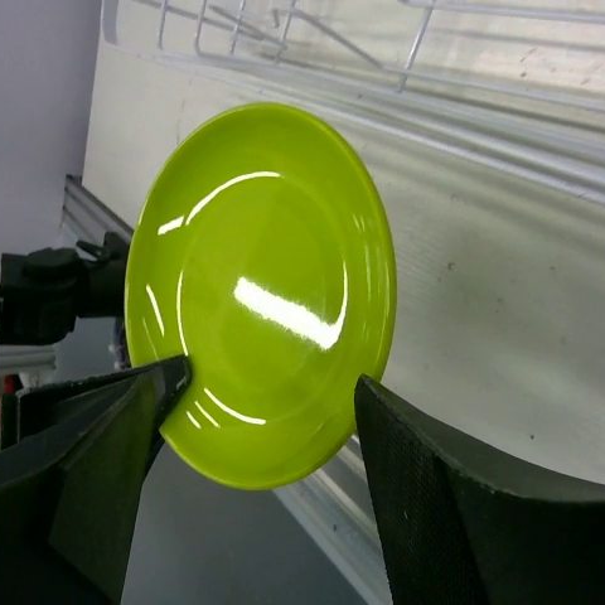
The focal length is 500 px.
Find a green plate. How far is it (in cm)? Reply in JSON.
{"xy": [261, 276], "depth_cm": 20.3}
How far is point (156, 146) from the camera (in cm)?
51.7
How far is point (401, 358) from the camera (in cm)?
28.5
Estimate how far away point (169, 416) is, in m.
0.224
